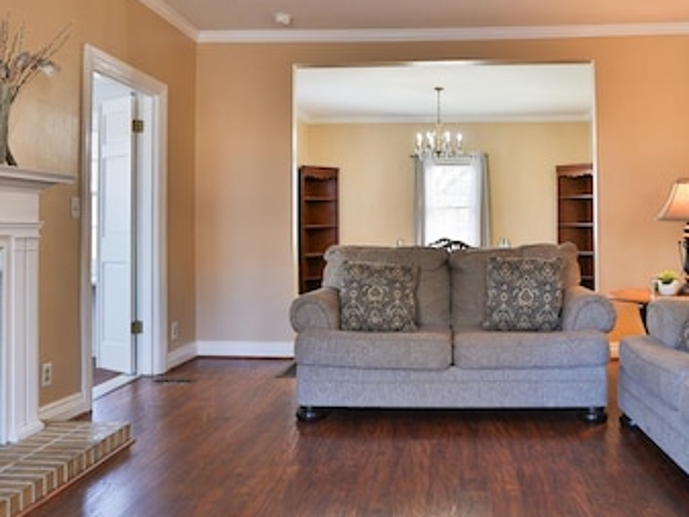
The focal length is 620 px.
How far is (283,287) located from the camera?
5103mm

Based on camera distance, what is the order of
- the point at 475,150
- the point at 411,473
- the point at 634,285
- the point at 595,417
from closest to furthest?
the point at 411,473 → the point at 595,417 → the point at 634,285 → the point at 475,150

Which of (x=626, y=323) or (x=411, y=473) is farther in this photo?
(x=626, y=323)

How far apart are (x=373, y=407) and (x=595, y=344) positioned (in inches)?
50.8

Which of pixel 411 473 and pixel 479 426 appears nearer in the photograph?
pixel 411 473

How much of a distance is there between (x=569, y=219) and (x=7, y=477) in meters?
6.47

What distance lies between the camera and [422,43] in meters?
4.77

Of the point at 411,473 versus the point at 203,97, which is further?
the point at 203,97

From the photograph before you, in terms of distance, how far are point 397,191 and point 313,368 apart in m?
5.08

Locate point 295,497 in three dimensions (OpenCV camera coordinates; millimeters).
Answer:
(-172, 934, 2537)

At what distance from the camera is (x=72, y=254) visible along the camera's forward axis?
3748 mm

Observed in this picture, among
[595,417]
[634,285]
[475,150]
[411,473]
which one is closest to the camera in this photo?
[411,473]

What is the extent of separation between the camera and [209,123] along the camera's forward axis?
517 centimetres

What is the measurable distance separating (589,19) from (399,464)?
3.49 metres

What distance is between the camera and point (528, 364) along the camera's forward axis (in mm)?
3264

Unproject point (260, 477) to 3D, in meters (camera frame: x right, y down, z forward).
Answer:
(-0.33, 0.93, 2.77)

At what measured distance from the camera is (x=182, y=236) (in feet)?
16.4

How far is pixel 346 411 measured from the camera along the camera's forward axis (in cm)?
371

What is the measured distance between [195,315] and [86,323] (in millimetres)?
1422

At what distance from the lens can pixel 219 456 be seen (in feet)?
10.0

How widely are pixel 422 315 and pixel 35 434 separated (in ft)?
6.77

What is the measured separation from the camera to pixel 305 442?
3196 millimetres

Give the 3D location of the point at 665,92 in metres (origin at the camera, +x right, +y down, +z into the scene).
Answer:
(2.48, -1.28, 4.41)
